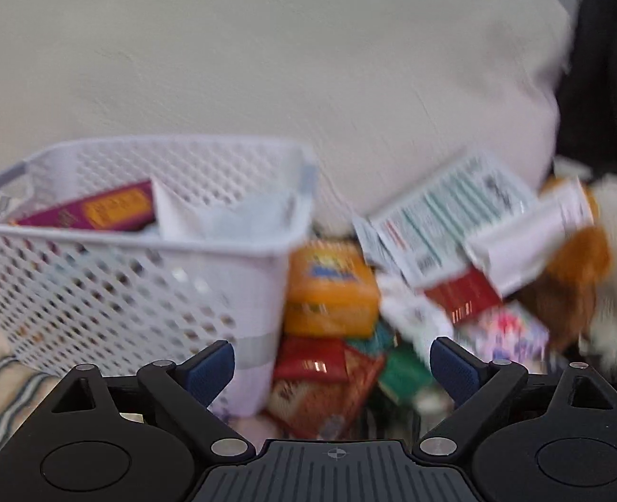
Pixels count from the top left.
Guess how far the surface at (175, 250) is from the lens. Measure in mm.
167mm

Of the two, the surface at (266, 380) and the surface at (148, 314), which one is farther back?
the surface at (266, 380)

depth of the surface at (473, 1)
Measure in mm.
371mm

Of the two, the surface at (501, 206) and the surface at (450, 106), which one is farther back?
the surface at (450, 106)

Range to the surface at (461, 13)? Measure in mm.
378mm

Any idea how far the surface at (266, 380) is from the surface at (501, 206)? Measure in mm.
290mm

